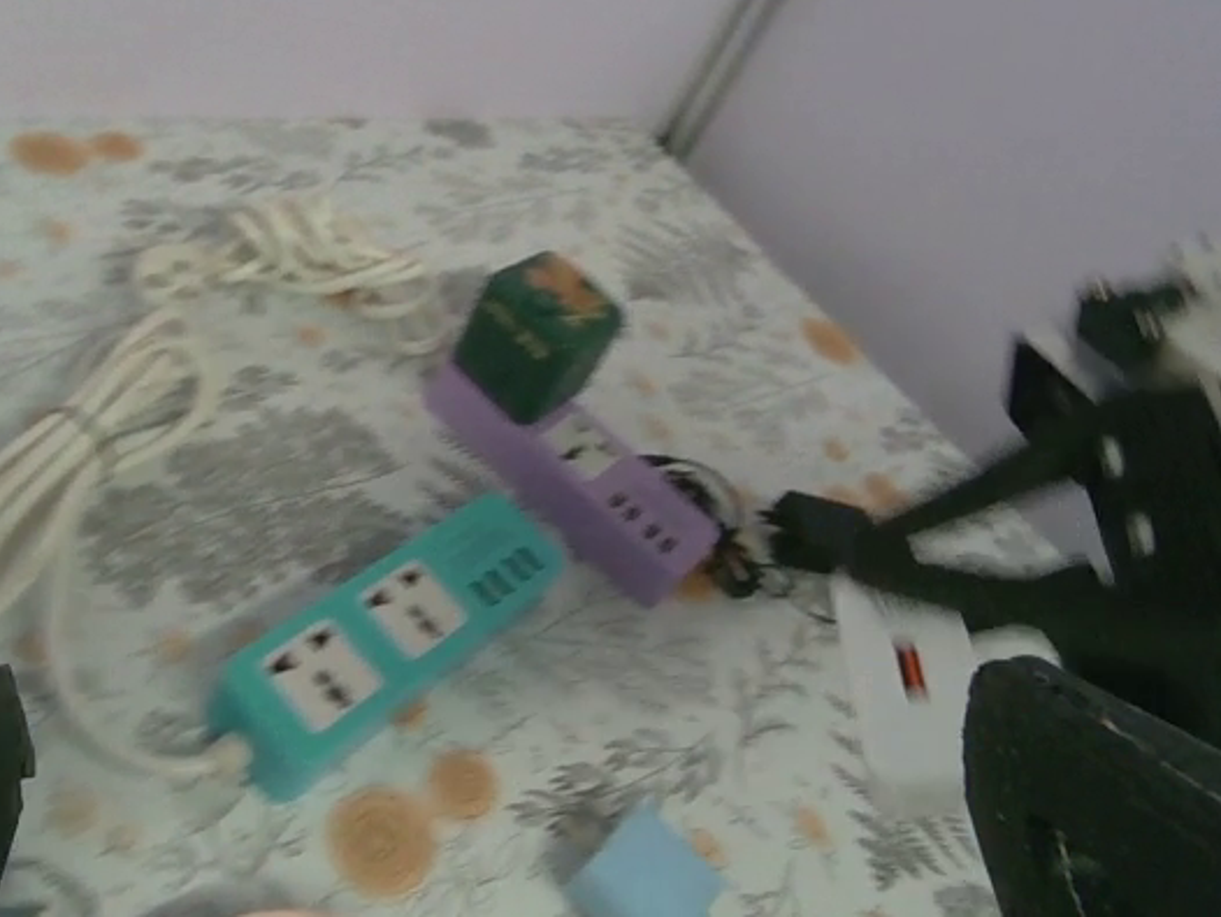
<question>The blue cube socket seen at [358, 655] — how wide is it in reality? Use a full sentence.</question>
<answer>Edge to edge, the blue cube socket seen at [358, 655] spans 5.1 cm.</answer>
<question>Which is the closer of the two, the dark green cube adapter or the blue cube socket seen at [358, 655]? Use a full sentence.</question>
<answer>Of the dark green cube adapter and the blue cube socket seen at [358, 655], the shallower in depth is the blue cube socket.</answer>
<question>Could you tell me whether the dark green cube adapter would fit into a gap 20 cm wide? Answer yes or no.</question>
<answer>Yes</answer>
